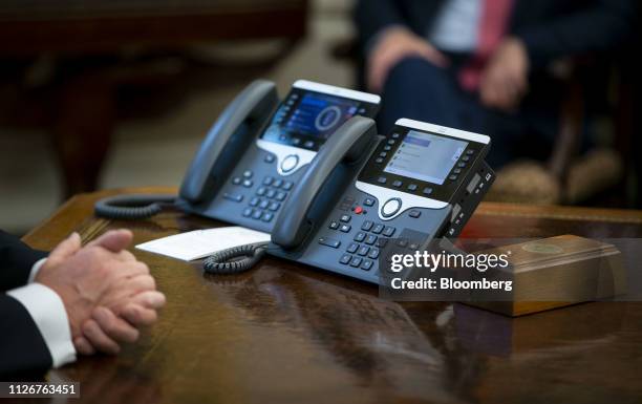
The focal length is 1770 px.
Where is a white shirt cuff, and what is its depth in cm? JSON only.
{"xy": [48, 319], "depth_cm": 163.3}
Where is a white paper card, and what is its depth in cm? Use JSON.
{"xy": [204, 242], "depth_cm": 199.9}
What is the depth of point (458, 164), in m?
1.867
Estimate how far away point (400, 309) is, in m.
1.776
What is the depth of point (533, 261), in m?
1.757
